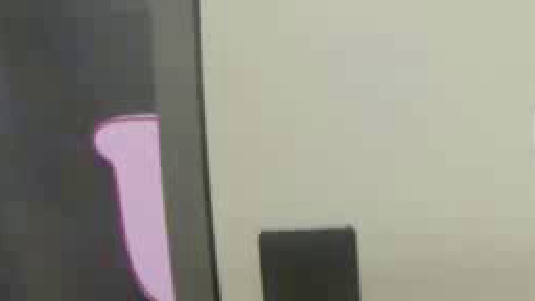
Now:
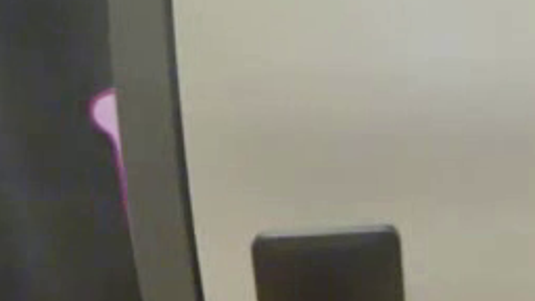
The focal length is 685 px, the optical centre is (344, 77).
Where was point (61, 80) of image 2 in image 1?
[65, 109]
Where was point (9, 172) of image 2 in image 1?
[12, 191]
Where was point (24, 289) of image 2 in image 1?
[21, 299]
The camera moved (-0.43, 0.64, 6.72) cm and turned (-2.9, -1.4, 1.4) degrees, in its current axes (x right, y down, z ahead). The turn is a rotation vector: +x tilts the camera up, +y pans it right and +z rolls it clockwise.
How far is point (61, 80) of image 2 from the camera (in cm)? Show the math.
In image 1: (65, 109)
Lens distortion: too large to triangulate
Estimated depth ≈ 68.6 cm
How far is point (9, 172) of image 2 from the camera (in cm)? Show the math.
In image 1: (12, 191)
Lens distortion: too large to triangulate
Estimated depth ≈ 67.6 cm
